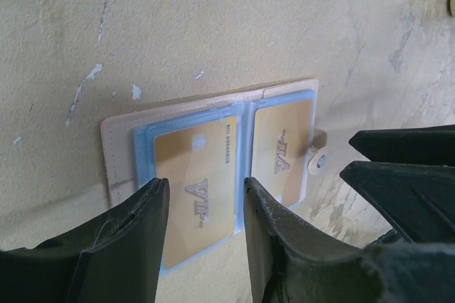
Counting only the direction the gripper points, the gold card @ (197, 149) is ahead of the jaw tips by 0.03 meters.
